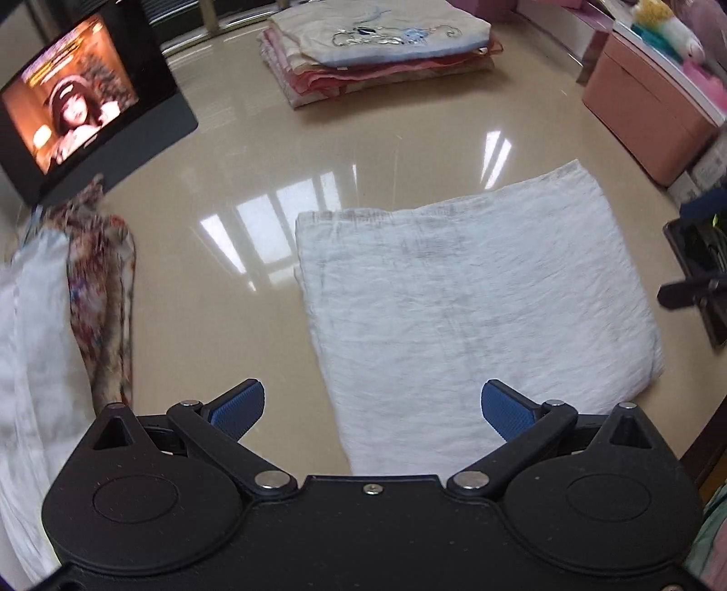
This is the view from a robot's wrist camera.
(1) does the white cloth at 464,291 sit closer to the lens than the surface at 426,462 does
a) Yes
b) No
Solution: b)
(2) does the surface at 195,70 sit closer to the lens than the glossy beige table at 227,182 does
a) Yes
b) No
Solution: b)
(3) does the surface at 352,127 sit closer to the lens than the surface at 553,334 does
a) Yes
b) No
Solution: b)
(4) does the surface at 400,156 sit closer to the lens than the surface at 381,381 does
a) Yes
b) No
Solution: b)
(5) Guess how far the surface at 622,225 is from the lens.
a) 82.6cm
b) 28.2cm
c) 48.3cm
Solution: b)
